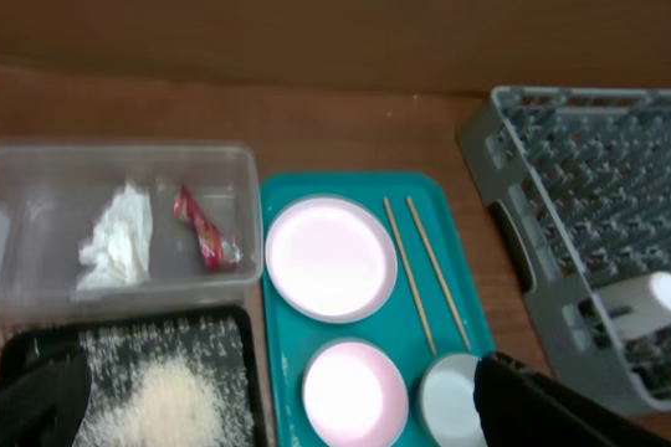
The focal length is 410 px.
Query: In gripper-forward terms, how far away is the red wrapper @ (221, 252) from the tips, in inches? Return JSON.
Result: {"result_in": 14.7}
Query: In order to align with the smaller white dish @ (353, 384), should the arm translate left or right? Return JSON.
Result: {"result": "right"}
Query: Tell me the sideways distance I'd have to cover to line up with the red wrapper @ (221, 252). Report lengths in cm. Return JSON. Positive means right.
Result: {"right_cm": -8.0}
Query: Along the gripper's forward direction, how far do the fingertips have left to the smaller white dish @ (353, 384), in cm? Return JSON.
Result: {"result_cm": 27.9}
